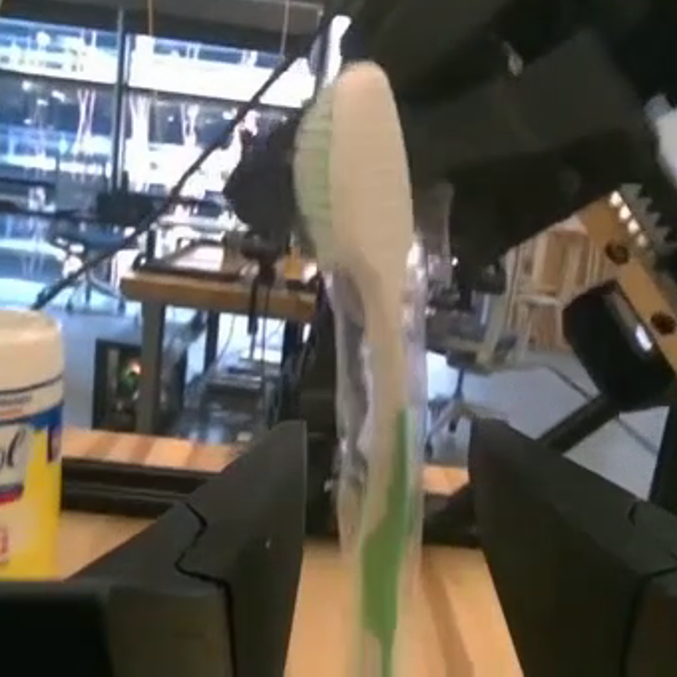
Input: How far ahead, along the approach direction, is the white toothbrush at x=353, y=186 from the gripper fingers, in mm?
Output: Approx. 7mm.
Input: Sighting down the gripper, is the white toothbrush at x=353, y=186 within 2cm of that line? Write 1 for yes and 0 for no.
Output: 0
